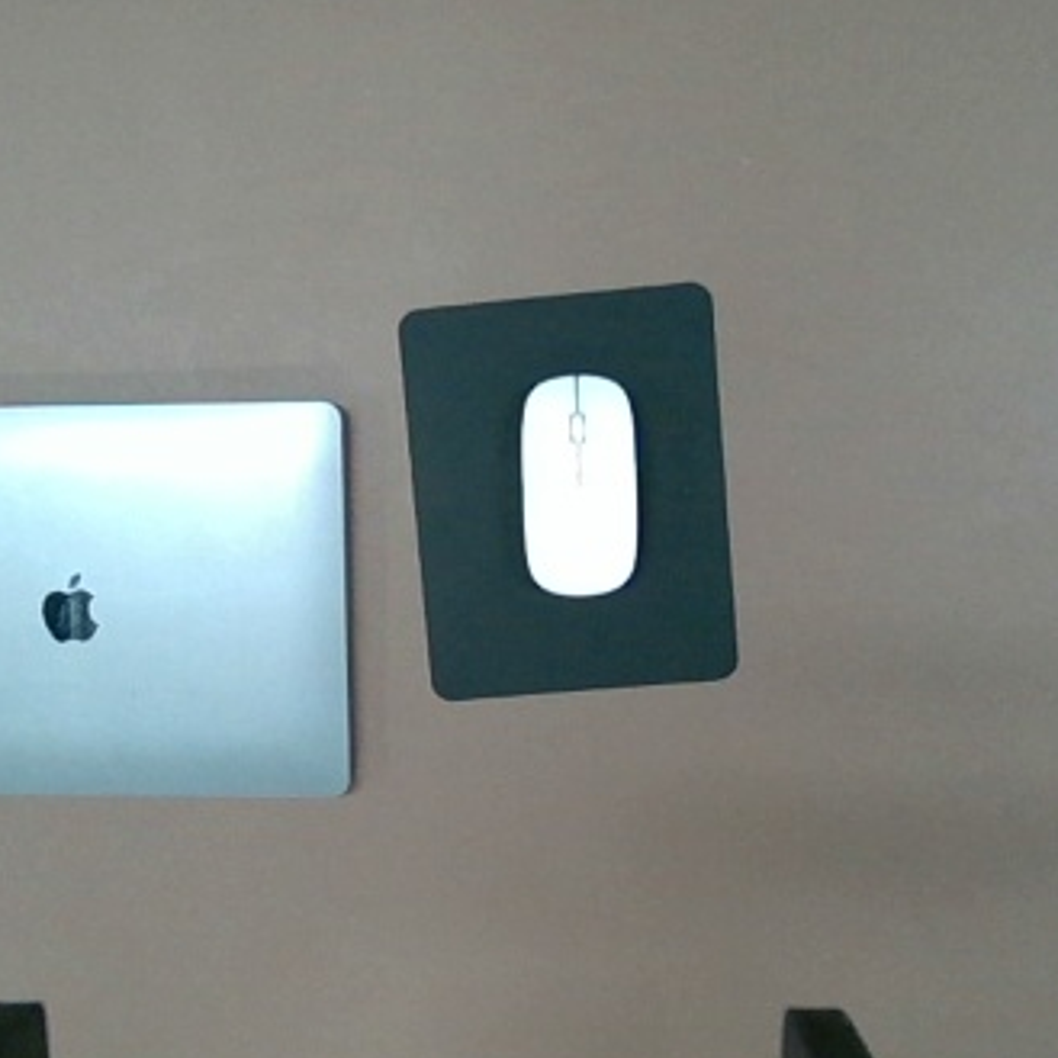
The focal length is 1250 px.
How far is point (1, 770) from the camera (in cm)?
68.6
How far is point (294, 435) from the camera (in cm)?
65.5
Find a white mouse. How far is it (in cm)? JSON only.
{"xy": [580, 458], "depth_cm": 64.2}
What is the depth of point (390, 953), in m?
0.689
